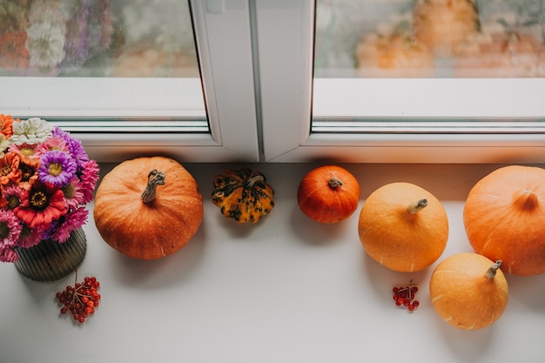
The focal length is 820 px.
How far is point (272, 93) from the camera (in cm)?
114.2
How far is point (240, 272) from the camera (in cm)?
124.5
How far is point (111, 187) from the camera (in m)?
1.182
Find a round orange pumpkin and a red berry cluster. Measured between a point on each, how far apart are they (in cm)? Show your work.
Round orange pumpkin: pixel (148, 207), depth ≈ 116.9 cm
Red berry cluster: pixel (80, 299), depth ≈ 120.3 cm
Difference in the image plane ≈ 17.2 cm
Depth difference = 120.3 - 116.9 = 3.4 cm
Distance = √(difference in the image plane² + depth difference²) = √(17.2² + 3.4²) = 17.5 cm
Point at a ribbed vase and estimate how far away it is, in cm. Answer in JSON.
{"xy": [52, 258], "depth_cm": 118.3}
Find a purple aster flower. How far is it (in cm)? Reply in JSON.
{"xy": [57, 168], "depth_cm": 106.5}
